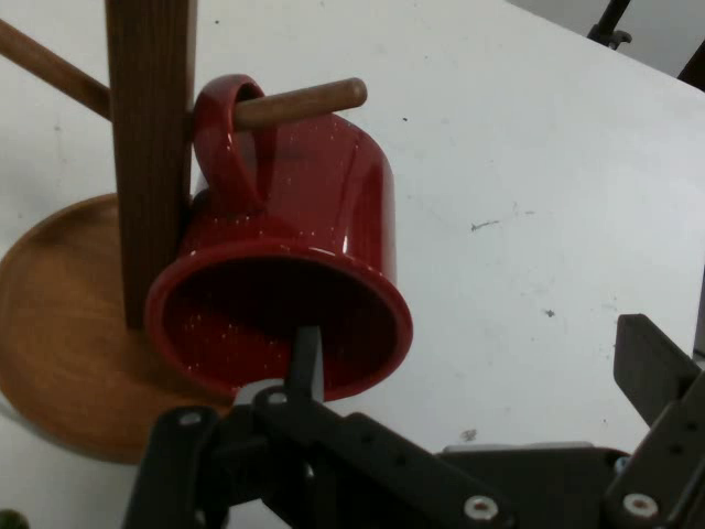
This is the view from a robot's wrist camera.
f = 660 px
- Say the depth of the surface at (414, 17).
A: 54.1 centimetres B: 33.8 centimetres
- A
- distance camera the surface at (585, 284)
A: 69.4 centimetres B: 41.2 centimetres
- B
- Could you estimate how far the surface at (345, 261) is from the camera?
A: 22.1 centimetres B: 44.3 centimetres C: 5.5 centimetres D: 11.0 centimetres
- A
